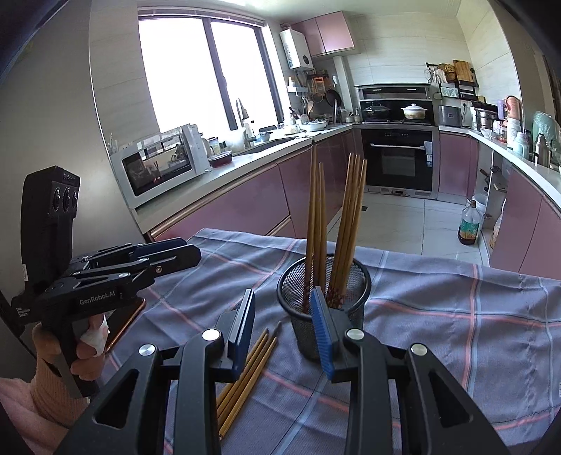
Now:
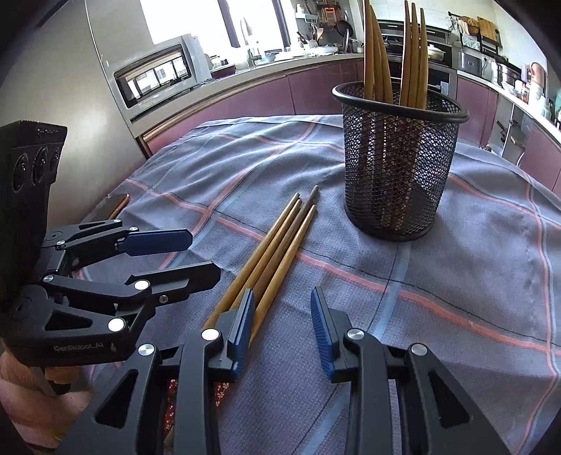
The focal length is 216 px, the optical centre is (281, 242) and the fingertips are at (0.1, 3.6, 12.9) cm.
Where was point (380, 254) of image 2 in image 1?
[311, 375]
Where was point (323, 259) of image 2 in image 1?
[278, 375]
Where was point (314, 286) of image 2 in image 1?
[271, 390]
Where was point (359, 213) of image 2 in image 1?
[303, 344]
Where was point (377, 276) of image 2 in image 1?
[308, 387]
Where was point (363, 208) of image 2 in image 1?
[305, 341]
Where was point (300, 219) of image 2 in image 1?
[266, 348]
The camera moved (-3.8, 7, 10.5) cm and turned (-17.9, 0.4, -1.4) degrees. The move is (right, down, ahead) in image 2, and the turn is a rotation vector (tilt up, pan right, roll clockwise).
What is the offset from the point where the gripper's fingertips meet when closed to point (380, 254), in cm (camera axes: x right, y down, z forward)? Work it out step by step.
Same point in image 1: (311, 375)
Lens distortion: significant, but it mostly cancels in the depth
Without the rotation = (311, 375) rotated by (17.9, -0.4, 1.4) degrees = (304, 295)
Shift in x = 304 - 380 = -76 px
Pixels from centre = 304 - 281 = 23 px
Depth = (focal length * move right - pixels from centre * move ahead) / shift = (216 * (-3.8) - 23 * 10.5) / (-76) = (-820.8 - 241.5) / (-76) = -1062.3 / (-76) = 14.0 cm
Right of the camera ~ 6.9 cm
Down from the camera ~ 0.9 cm
Offset = (right, down, depth) - fingertips = (6.9, 0.9, 14.0) - (0.1, 3.6, 12.9) = (6.8, -2.7, 1.1) cm
Between the fingers? no
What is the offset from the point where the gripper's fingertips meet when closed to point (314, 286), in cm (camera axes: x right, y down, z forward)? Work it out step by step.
Same point in image 1: (271, 390)
Lens distortion: too large to triangulate
Depth by eye ~ 13.6 cm
Right of the camera = (x - centre x) * depth / focal length = (314 - 281) * 13.6 / 216 = 2.1 cm
Down from the camera = (y - centre y) * depth / focal length = (286 - 242) * 13.6 / 216 = 2.8 cm
Offset = (right, down, depth) - fingertips = (2.1, 2.8, 13.6) - (0.1, 3.6, 12.9) = (2.0, -0.8, 0.7) cm
Between the fingers? maybe
